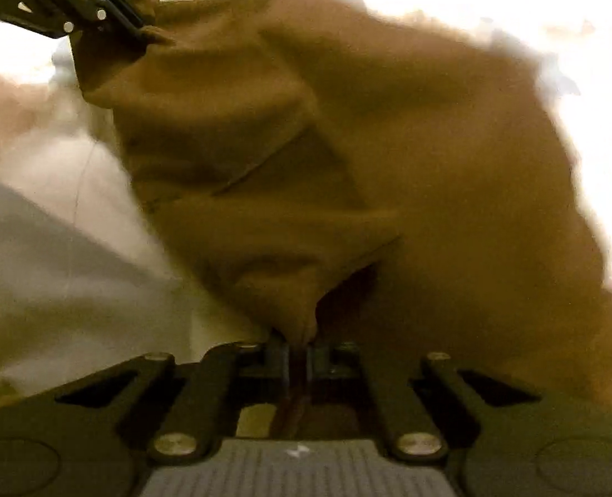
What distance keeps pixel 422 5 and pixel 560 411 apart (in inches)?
18.47

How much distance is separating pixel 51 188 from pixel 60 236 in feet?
0.128

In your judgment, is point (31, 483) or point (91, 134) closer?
point (31, 483)

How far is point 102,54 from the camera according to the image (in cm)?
24.4

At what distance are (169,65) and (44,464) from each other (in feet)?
0.659

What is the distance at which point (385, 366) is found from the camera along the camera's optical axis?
8.7 centimetres

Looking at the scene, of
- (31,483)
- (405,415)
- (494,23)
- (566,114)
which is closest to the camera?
(31,483)

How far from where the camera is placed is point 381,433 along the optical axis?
0.213 feet

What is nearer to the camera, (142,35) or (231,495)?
(231,495)

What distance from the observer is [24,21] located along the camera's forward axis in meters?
0.180

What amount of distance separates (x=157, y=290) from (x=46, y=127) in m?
0.169

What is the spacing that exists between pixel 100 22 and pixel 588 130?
43.9cm

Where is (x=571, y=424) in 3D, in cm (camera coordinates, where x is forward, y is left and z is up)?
(5.7, -4.6, -3.1)

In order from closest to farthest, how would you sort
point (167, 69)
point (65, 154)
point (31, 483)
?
point (31, 483) → point (167, 69) → point (65, 154)

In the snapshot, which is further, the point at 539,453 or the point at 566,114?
the point at 566,114

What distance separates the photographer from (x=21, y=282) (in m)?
0.197

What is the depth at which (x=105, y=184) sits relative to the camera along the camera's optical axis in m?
0.231

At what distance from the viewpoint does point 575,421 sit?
0.058 m

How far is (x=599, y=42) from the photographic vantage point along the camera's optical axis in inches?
17.94

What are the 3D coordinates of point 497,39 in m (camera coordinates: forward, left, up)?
(0.392, -0.218, 0.232)

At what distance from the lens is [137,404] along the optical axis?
0.069m

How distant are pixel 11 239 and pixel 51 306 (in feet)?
0.185

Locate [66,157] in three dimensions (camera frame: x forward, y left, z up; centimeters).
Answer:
(24.1, 16.0, 5.9)
